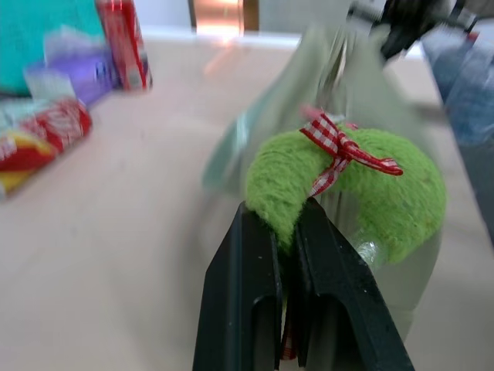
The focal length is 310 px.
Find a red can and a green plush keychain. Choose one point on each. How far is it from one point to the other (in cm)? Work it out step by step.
Red can: pixel (117, 13), depth ≈ 43.1 cm
Green plush keychain: pixel (395, 182), depth ≈ 8.8 cm
Gap across the image ≈ 33.6 cm
Depth gap = 43.1 − 8.8 = 34.3 cm
Total distance = √(gap across the image² + depth gap²) = √(33.6² + 34.3²) = 48.0 cm
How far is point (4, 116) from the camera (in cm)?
40.6
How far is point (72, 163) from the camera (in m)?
0.363
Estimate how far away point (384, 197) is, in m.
0.090
